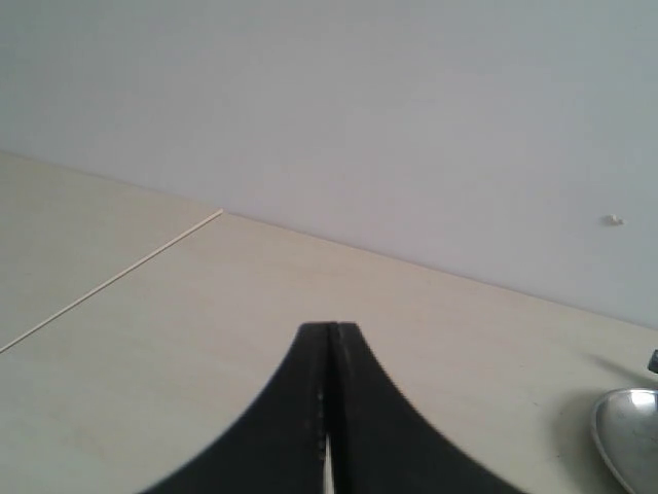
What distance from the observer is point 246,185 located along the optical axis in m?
0.750

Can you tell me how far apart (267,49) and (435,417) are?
48.4 cm

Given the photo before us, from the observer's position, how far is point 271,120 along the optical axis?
27.50 inches

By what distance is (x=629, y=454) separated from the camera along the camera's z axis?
0.416 m

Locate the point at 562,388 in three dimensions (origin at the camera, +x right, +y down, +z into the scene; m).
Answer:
(0.228, 0.159, 0.494)

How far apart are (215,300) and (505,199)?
1.238ft

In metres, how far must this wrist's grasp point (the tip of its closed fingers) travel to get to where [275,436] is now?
0.049

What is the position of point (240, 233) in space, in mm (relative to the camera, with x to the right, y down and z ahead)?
(-123, 13, 713)

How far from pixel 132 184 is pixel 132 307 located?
360 mm

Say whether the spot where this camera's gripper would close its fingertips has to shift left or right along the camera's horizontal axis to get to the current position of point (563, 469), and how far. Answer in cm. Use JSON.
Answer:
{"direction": "right", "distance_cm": 18.2}

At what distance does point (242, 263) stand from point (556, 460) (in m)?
0.388

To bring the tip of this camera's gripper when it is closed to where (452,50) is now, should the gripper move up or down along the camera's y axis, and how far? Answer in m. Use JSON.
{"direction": "up", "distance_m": 0.235}

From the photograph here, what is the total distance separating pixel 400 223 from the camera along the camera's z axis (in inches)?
27.49

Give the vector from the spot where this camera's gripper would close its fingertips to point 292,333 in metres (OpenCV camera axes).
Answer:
(-0.037, 0.078, 0.389)

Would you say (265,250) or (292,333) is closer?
(292,333)

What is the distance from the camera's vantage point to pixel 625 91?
0.563 metres

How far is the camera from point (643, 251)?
2.029ft

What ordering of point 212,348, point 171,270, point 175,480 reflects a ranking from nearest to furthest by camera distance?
point 175,480 < point 212,348 < point 171,270

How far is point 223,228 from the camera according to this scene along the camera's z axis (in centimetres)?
71.5

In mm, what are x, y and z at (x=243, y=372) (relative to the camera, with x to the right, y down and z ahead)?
(-73, 129, 443)

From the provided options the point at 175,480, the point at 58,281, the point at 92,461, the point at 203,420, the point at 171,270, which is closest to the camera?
the point at 175,480

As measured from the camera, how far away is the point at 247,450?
0.067 metres

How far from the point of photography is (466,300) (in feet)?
2.078

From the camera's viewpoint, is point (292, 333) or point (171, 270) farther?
point (171, 270)

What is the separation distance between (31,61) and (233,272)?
19.32 inches

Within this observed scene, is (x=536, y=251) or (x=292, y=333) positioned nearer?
(x=292, y=333)

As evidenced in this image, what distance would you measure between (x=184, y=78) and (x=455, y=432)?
568mm
